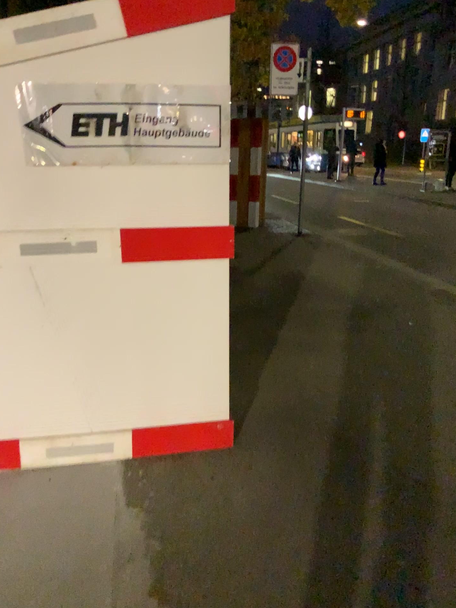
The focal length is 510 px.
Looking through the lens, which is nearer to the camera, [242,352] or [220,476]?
[220,476]

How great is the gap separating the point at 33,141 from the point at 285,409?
6.26 feet

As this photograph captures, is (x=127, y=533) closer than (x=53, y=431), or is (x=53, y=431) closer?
(x=127, y=533)

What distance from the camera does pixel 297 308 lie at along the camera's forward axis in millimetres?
4631

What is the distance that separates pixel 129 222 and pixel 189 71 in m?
0.65

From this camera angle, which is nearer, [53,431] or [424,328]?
[53,431]

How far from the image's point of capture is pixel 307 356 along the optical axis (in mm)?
3662

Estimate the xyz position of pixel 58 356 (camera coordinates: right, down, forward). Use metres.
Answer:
(-0.75, 0.23, 2.23)

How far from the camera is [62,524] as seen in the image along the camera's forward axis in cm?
199

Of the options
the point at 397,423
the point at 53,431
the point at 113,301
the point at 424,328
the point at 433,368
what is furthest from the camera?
the point at 424,328

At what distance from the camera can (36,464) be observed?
2.33m

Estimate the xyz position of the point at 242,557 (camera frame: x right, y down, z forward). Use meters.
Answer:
(0.05, 0.92, 1.85)

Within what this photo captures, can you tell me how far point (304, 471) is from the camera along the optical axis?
2.36m

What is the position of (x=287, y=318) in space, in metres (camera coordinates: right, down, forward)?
(0.52, 0.13, 4.40)

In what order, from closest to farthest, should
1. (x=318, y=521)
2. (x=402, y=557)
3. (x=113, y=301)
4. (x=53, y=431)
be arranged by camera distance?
(x=402, y=557), (x=318, y=521), (x=113, y=301), (x=53, y=431)

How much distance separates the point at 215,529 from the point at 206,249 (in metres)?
1.15

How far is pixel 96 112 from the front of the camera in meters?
1.95

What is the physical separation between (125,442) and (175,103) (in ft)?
5.06

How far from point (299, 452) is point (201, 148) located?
4.94ft

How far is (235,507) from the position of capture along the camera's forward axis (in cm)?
210

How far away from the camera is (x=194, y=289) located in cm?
228

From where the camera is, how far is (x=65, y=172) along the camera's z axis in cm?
201

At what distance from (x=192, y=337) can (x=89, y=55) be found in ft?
4.06
